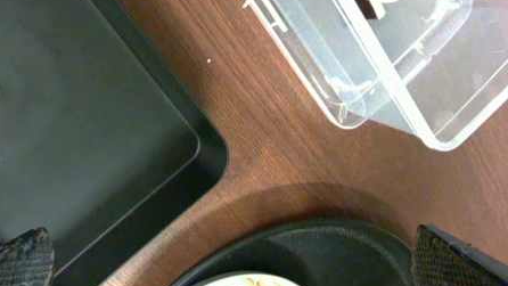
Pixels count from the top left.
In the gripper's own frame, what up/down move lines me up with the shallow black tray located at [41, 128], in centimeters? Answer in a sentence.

The gripper should go 4.4 centimeters down.

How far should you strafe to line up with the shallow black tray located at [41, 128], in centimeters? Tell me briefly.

Close to 13.0 centimeters left.

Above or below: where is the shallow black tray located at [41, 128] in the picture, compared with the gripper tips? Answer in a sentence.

The shallow black tray located at [41, 128] appears above the gripper tips in the picture.

